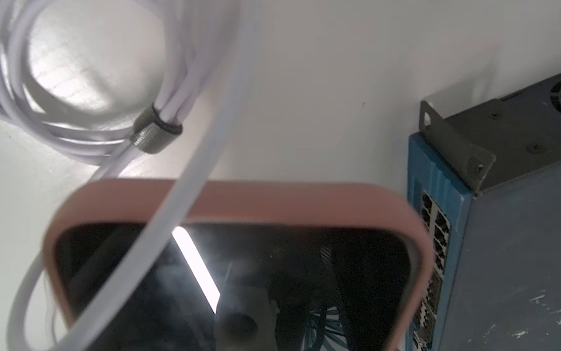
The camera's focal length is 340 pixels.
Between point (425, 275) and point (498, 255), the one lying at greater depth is point (498, 255).
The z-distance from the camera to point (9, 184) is 0.135 m.
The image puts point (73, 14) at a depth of 0.101 m.
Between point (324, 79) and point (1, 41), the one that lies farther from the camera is point (324, 79).
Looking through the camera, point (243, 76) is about 0.136 m away.
